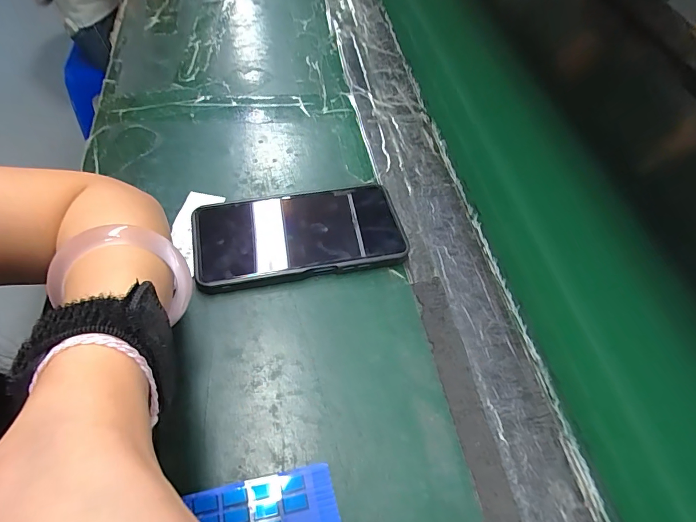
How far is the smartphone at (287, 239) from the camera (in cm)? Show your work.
Edges: (192, 251), (397, 218)
Physical size across the view ~ 17.1 cm
Size in pixels = sqrt((397 - 192)**2 + (251 - 218)**2) = 208 px
Focal length ~ 390 px
Distance from the camera = focal length * physical size / size in pixels = 390 * 17.1 / 208 = 32.1 cm
